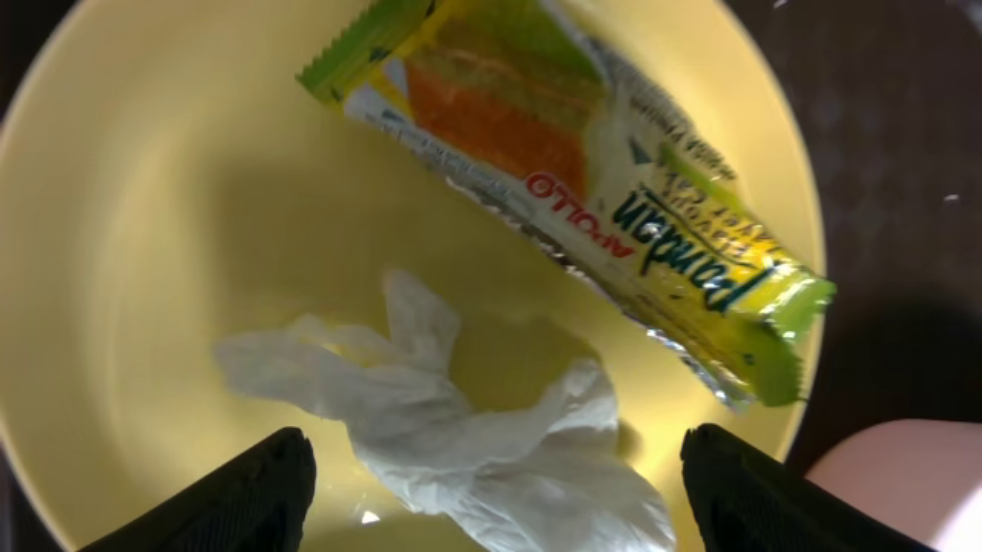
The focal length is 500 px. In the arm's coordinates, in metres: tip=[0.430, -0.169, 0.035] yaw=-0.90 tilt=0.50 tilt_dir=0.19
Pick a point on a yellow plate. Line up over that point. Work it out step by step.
Yellow plate: at (212, 209)
Where the gripper would land: (474, 431)
Error right in the picture: about -0.058 m
Error up in the picture: about 0.048 m
Picture right, in the arm's axes = (cos(yaw), sin(yaw)) = (cos(-0.90), sin(-0.90)) = (0.622, -0.783)
Picture up, in the arm's axes = (-sin(yaw), cos(yaw)) = (0.783, 0.622)
Move = error right * picture right + error up * picture up = -0.058 * (0.622, -0.783) + 0.048 * (0.783, 0.622) = (0.002, 0.075) m
New position = tip + move = (0.430, -0.169) + (0.002, 0.075) = (0.432, -0.094) m
Length of the move = sqrt(0.002^2 + 0.075^2) = 0.075 m
Lined up to begin with (within 0.02 m)? 0.075 >= 0.02, so no
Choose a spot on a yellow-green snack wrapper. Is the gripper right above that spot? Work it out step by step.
Yellow-green snack wrapper: at (523, 108)
Where the gripper would land: (474, 431)
Error right in the picture: about 0.014 m
Error up in the picture: about 0.074 m
Picture right, in the arm's axes = (cos(yaw), sin(yaw)) = (cos(-0.90), sin(-0.90)) = (0.622, -0.783)
Picture up, in the arm's axes = (-sin(yaw), cos(yaw)) = (0.783, 0.622)
Move = error right * picture right + error up * picture up = 0.014 * (0.622, -0.783) + 0.074 * (0.783, 0.622) = (0.067, 0.035) m
New position = tip + move = (0.430, -0.169) + (0.067, 0.035) = (0.497, -0.134) m
Length of the move = sqrt(0.067^2 + 0.035^2) = 0.076 m
Lined up (within 0.02 m)? 0.076 >= 0.02, so no
